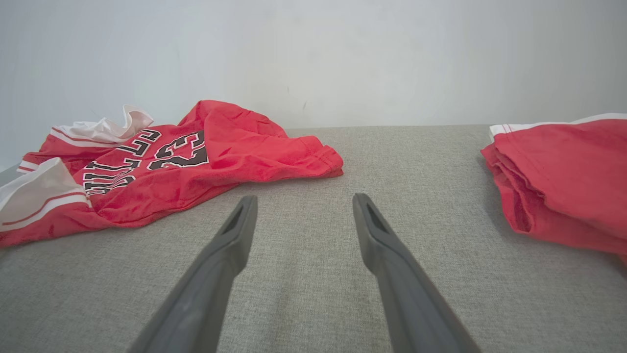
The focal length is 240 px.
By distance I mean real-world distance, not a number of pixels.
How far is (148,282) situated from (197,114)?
0.910 feet

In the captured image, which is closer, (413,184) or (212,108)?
(413,184)

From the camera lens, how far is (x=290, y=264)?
17.6 centimetres

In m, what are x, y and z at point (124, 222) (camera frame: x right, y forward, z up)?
(-0.174, 0.214, -0.026)

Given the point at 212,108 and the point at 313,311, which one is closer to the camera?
the point at 313,311

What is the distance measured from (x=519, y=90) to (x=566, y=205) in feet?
1.524

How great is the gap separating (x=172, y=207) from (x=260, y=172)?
0.293 feet

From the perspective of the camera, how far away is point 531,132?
0.225m

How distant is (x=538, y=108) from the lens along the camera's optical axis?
1.567ft

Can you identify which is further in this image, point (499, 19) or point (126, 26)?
point (126, 26)

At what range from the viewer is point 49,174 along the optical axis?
20.2cm

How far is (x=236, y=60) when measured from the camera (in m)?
0.508

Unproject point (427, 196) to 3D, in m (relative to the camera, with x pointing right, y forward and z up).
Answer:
(0.107, 0.223, -0.003)

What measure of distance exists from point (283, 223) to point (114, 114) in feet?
2.253

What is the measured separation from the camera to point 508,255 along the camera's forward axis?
0.168 metres

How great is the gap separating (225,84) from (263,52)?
11.5 centimetres

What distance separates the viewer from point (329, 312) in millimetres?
149

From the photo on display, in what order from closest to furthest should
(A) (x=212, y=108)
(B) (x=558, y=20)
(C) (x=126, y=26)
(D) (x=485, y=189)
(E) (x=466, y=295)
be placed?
(E) (x=466, y=295) < (D) (x=485, y=189) < (A) (x=212, y=108) < (B) (x=558, y=20) < (C) (x=126, y=26)

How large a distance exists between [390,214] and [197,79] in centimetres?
54.8

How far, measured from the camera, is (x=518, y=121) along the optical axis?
1.633ft

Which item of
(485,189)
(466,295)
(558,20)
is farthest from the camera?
(558,20)

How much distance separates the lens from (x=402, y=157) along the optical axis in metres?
0.284

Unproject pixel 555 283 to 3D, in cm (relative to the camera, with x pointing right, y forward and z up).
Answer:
(15.9, 14.9, -5.9)
